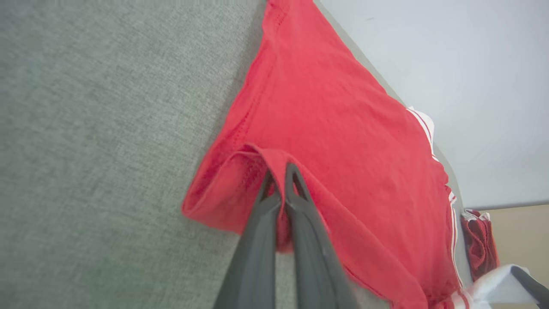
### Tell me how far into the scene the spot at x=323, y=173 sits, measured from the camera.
17.8 cm.

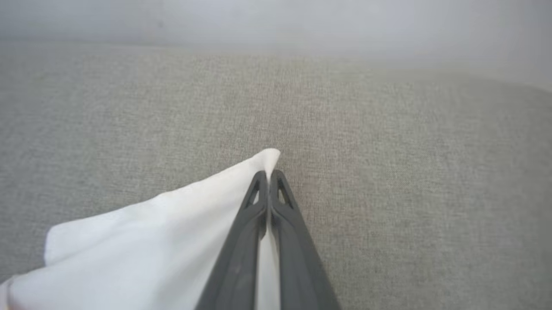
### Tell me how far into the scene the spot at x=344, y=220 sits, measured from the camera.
12.5 cm.

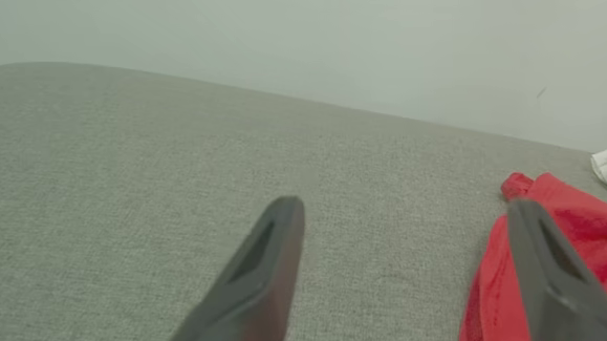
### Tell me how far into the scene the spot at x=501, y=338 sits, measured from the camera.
22.5 cm.

